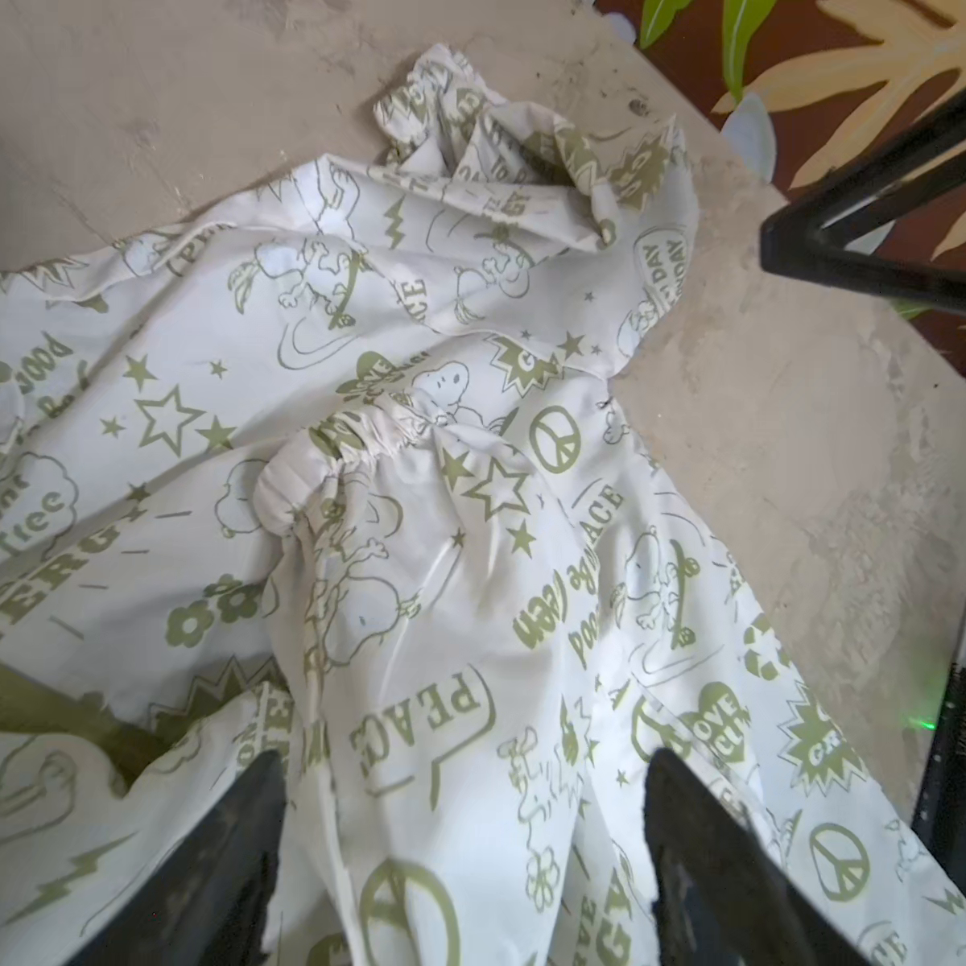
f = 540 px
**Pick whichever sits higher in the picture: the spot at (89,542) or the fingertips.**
the spot at (89,542)

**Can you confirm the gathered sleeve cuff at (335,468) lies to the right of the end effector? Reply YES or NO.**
NO

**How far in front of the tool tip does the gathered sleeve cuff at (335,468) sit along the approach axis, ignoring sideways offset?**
0.12 metres

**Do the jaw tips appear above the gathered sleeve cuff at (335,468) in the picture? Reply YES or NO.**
NO

